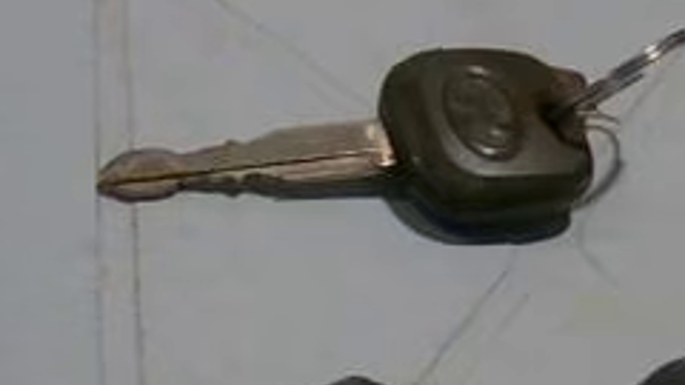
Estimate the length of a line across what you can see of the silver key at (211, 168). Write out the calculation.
True size ≈ 4.5 cm
Edge pixels: (97, 180), (393, 149)
Apparent size = √((393 − 97)² + (180 − 149)²) = 298 px
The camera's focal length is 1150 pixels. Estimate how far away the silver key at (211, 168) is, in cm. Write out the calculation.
Depth = focal length × true size / apparent size = 1150 × 4.5 / 298 = 17.4 cm
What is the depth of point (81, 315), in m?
0.15
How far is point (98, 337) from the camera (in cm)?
15.1
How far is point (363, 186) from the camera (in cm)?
18.0
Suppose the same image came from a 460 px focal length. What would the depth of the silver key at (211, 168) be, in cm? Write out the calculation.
Depth = focal length × true size / apparent size = 460 × 4.5 / 298 = 6.9 cm
